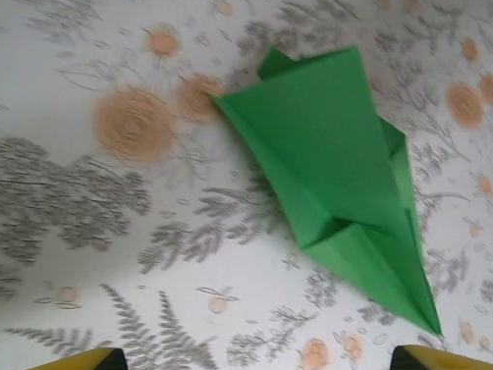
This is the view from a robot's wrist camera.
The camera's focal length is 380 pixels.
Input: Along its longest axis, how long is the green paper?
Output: about 8.2 inches
